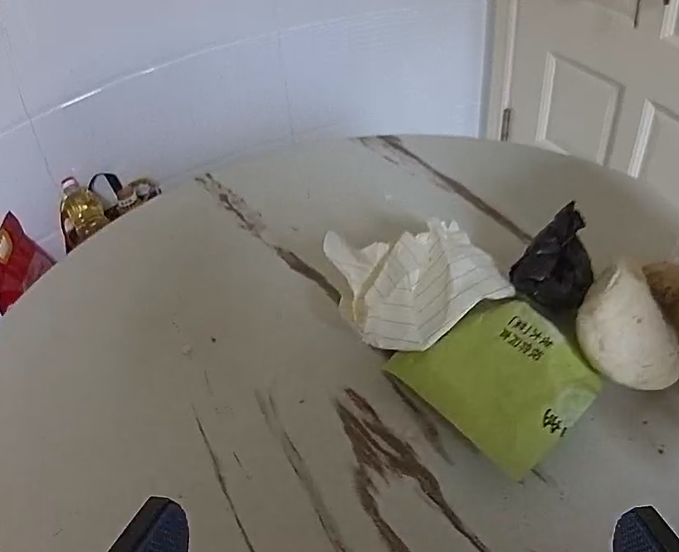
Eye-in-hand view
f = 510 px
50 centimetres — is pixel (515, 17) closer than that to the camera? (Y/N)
N

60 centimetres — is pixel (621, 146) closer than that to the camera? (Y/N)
N

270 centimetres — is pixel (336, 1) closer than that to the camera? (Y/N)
Y

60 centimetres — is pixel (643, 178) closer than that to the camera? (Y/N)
N

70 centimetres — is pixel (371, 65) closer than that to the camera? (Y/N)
N

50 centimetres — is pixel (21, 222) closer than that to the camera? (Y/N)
N

